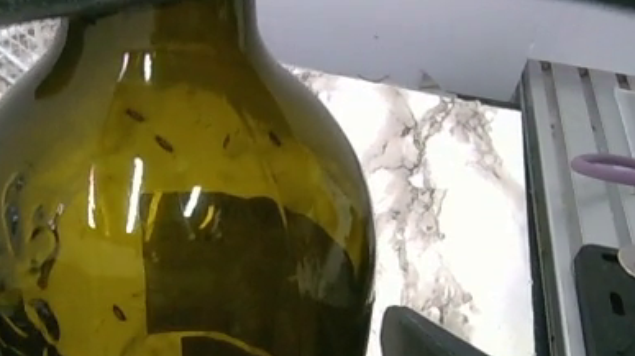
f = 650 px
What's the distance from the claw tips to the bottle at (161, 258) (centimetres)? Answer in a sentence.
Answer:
It's 7.0 cm.
